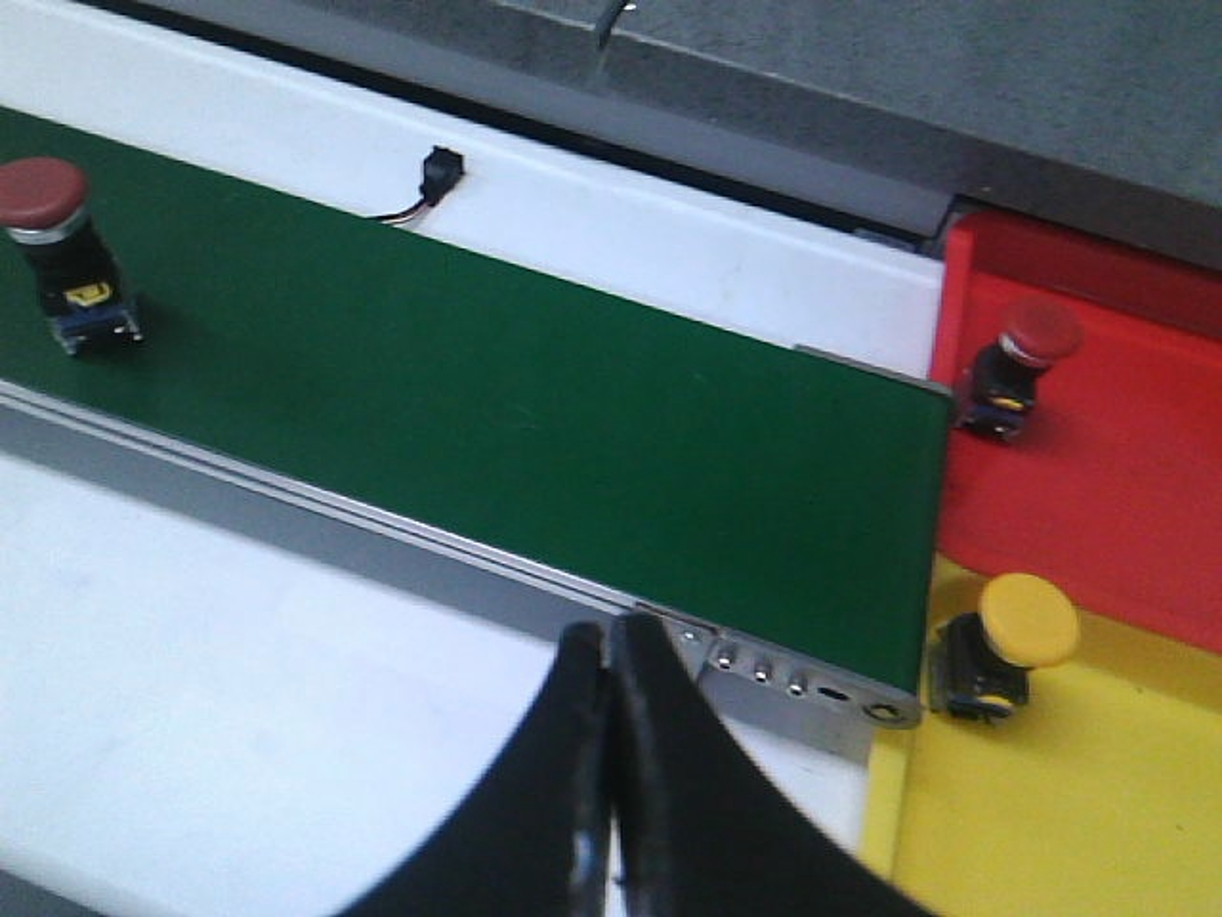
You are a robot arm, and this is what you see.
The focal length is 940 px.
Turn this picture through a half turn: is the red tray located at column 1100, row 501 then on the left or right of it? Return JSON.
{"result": "left"}
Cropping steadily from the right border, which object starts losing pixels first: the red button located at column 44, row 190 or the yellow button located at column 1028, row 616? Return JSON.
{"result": "the yellow button"}
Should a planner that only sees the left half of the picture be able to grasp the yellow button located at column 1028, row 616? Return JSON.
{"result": "no"}
